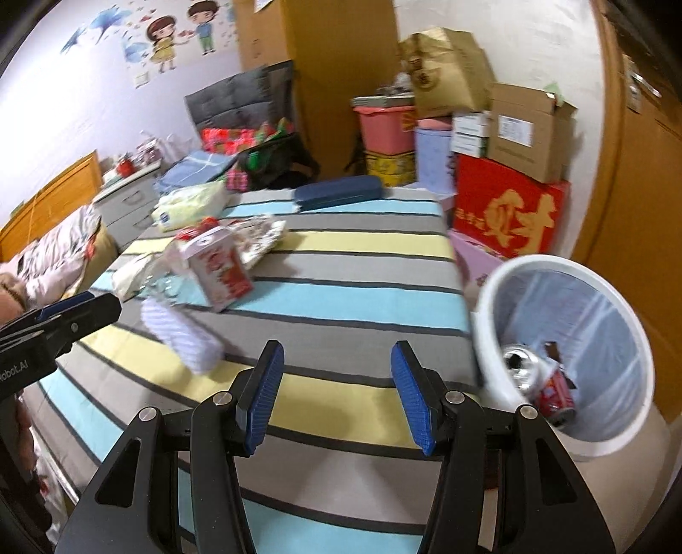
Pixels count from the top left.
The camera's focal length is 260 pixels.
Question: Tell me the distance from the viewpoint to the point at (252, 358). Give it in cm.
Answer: Depth: 20 centimeters.

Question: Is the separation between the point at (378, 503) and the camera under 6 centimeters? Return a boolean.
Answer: false

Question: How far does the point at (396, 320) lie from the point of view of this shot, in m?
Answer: Its depth is about 0.21 meters.

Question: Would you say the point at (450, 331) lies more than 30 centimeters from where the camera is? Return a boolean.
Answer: false

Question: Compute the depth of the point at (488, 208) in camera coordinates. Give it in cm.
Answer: About 75 centimeters.

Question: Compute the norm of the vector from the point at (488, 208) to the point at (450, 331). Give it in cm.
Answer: Somewhere around 75 centimeters.

